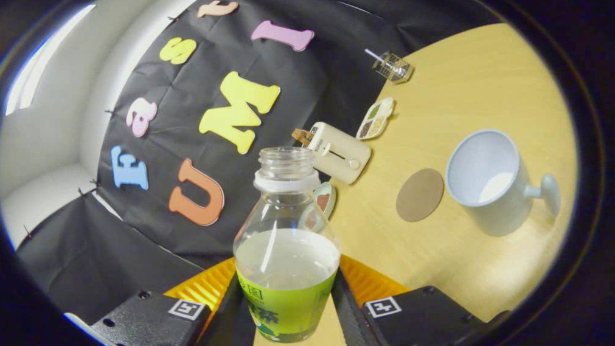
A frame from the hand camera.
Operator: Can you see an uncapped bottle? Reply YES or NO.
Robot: YES
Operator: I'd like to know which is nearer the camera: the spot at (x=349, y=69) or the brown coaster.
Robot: the brown coaster
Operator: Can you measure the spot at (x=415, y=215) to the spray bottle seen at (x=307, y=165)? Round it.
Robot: can't see any spray bottle
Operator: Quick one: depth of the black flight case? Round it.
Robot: not visible
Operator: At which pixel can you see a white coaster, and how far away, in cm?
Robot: no white coaster in view
